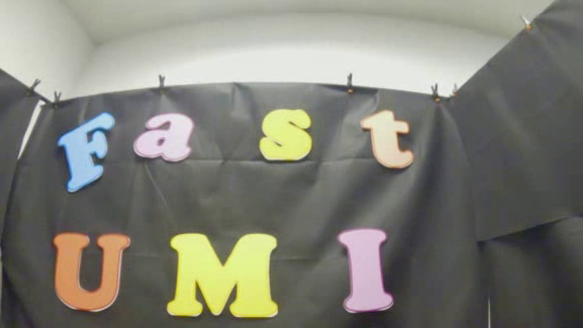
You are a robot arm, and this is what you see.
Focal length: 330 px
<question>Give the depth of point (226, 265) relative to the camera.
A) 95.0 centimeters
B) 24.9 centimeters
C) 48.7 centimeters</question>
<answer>A) 95.0 centimeters</answer>
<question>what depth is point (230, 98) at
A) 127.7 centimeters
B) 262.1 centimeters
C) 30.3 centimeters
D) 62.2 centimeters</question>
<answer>A) 127.7 centimeters</answer>
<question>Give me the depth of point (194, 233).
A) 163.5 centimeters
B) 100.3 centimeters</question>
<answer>B) 100.3 centimeters</answer>
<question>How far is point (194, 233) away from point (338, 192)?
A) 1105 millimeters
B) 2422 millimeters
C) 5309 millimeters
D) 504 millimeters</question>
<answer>D) 504 millimeters</answer>
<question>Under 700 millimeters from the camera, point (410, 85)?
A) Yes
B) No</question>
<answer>B) No</answer>
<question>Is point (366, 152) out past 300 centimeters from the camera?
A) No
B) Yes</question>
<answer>A) No</answer>
